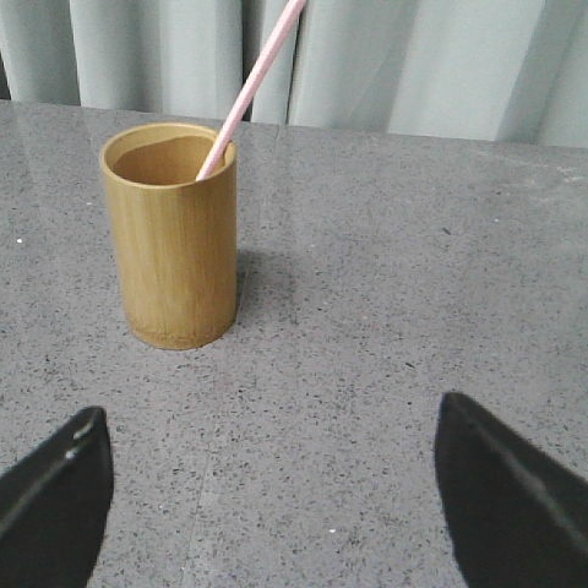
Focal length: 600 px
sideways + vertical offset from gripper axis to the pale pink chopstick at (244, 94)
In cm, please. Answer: left: 2.0, up: 4.8
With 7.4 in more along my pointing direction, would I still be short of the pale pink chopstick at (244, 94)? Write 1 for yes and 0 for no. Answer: 1
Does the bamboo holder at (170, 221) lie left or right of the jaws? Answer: left
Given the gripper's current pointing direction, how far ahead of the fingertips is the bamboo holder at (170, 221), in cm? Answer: 23.1
